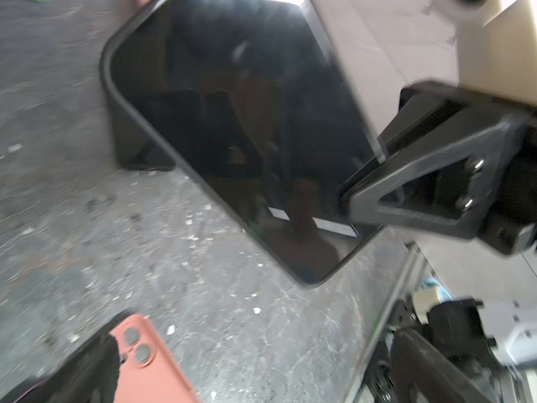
fingertip move to the phone near (225, 85) = left 1 cm, up 7 cm, forward 5 cm
